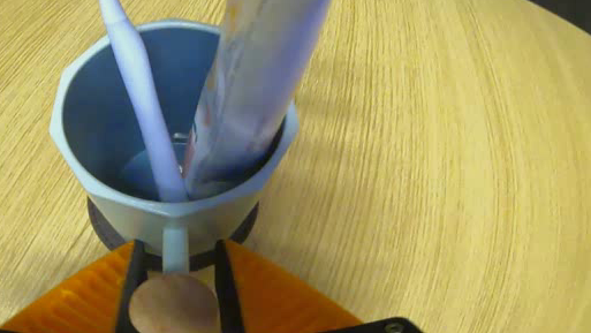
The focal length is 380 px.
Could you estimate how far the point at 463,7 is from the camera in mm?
344

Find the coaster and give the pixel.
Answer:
(101, 227)

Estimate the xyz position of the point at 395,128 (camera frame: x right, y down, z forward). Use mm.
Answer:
(68, -25, 240)

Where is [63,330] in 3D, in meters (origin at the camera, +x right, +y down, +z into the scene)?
(-0.054, 0.054, 0.076)

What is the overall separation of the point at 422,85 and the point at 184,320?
9.53 inches

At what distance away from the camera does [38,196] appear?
0.17 meters

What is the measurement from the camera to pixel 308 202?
0.20m

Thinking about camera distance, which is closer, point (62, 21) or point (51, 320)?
point (51, 320)

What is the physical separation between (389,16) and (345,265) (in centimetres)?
24.0

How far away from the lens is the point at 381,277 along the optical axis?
19.4 centimetres

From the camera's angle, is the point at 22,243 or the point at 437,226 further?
the point at 437,226

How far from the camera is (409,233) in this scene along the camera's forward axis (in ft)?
0.68

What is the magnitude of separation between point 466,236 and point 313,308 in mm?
152

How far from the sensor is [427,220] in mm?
215

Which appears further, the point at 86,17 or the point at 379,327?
the point at 86,17

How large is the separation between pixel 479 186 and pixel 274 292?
0.601 feet

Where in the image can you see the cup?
[172,125]

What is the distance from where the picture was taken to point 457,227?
8.55 inches

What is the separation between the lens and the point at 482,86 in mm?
285
